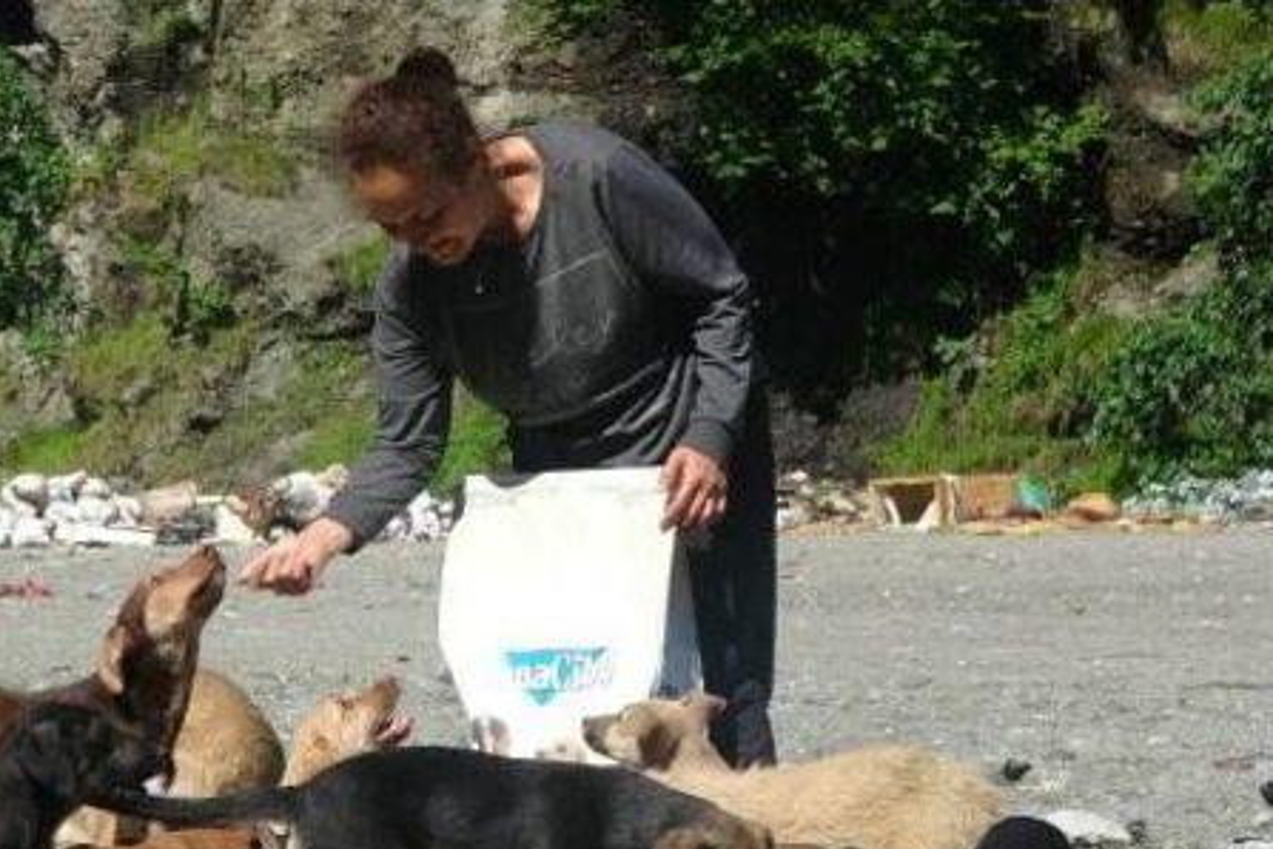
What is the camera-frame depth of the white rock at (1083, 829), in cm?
1097.7
